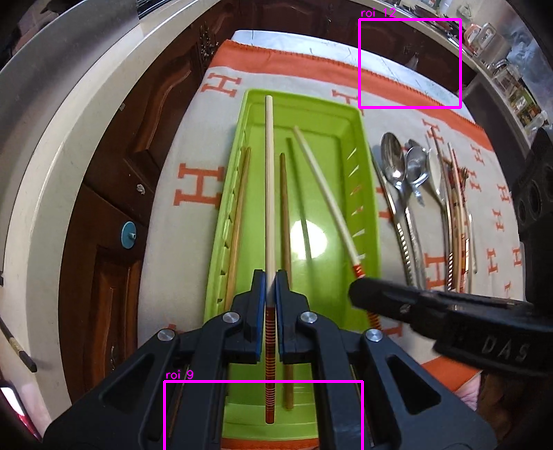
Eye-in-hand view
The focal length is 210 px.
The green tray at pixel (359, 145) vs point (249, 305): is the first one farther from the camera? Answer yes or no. Yes.
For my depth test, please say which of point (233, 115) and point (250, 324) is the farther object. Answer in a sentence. As for point (233, 115) and point (250, 324), the farther away is point (233, 115).
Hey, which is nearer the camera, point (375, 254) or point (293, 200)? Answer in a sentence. Checking point (375, 254) against point (293, 200), the one with less depth is point (375, 254).
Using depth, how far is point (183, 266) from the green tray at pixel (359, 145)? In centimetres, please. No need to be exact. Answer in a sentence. Going straight from point (183, 266) to the green tray at pixel (359, 145) covers 19 cm.
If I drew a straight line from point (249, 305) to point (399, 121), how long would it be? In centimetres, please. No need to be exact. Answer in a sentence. The actual distance between point (249, 305) and point (399, 121) is close to 32 cm.
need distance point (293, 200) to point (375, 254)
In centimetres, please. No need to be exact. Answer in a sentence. The direct distance between point (293, 200) and point (375, 254) works out to 9 cm.
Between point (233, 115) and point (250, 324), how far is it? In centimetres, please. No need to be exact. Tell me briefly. Straight-line distance, point (250, 324) to point (233, 115): 22 cm.
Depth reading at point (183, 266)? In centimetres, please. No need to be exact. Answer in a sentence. The range from the camera to point (183, 266) is 17 cm.
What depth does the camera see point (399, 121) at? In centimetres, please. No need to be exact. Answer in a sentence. The range from the camera to point (399, 121) is 26 cm.
